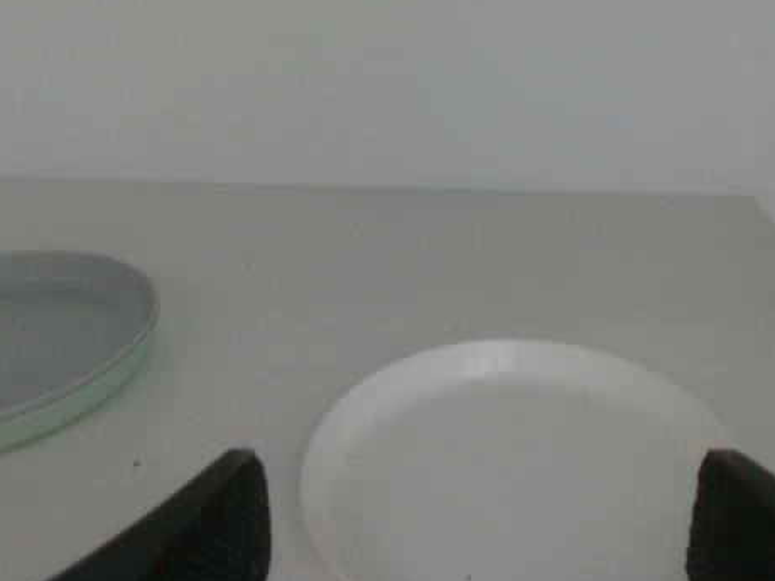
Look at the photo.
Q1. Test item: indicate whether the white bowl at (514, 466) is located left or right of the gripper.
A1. Right.

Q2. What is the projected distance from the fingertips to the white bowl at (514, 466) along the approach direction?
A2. 19.7 cm.

